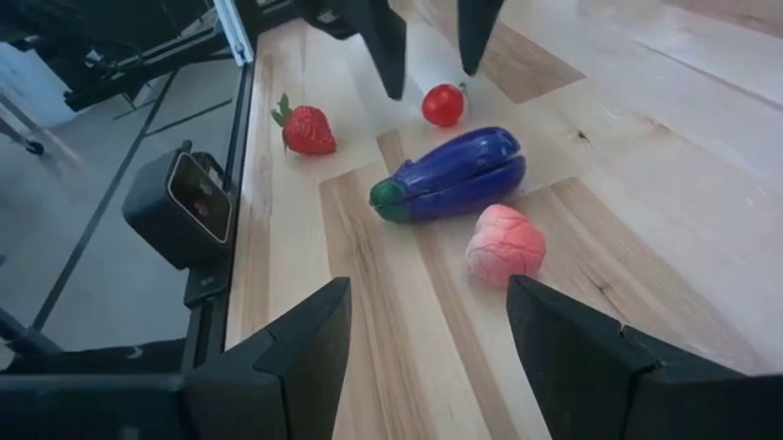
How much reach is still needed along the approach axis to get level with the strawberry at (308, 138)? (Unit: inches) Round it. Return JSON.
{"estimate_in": 7}

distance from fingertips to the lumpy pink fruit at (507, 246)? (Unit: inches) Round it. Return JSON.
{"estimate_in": 2}

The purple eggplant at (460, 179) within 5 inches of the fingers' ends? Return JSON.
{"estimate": true}

